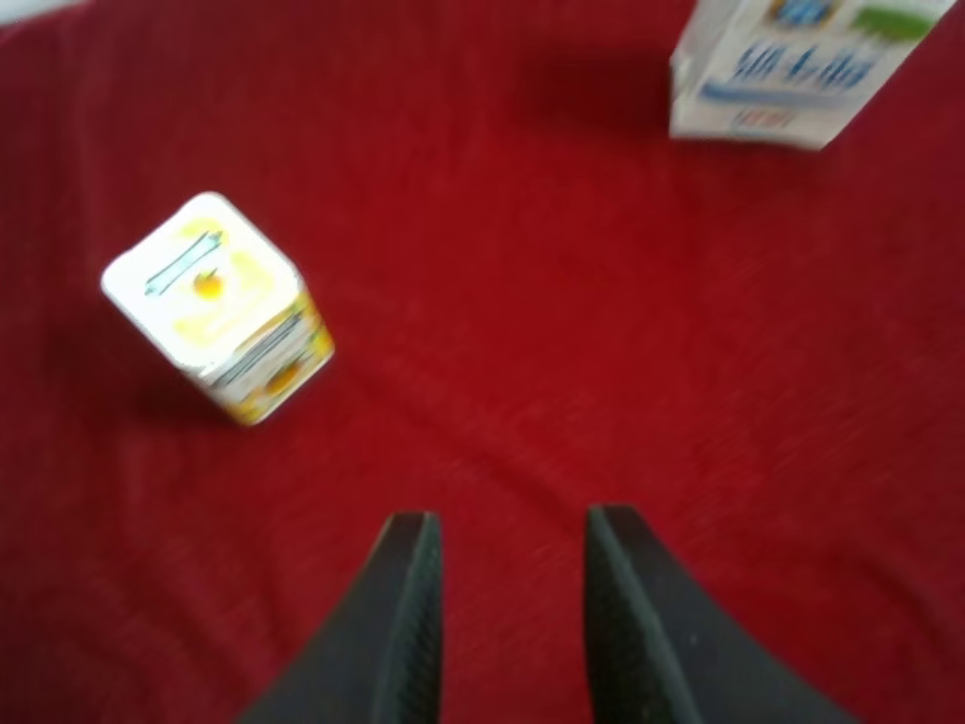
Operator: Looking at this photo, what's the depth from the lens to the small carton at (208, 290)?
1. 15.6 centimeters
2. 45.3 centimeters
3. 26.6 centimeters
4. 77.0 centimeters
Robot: 3
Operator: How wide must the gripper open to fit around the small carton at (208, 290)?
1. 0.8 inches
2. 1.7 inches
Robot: 2
